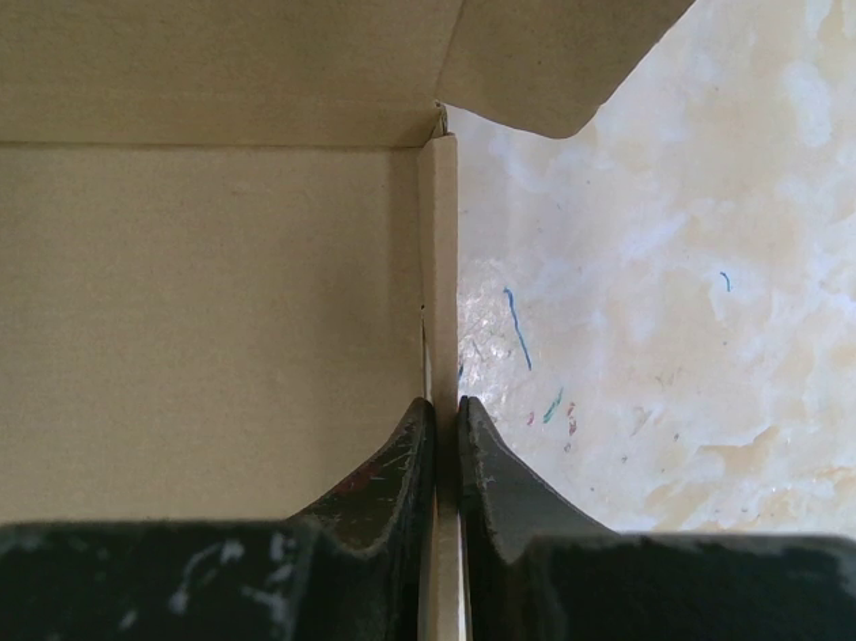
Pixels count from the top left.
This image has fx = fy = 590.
What advance is still needed to bring the fingertips level with the plain brown corrugated-cardboard paper box located at <174, 163> (mm)?
39

The plain brown corrugated-cardboard paper box located at <174, 163> is on the left or the right of the end effector?
left

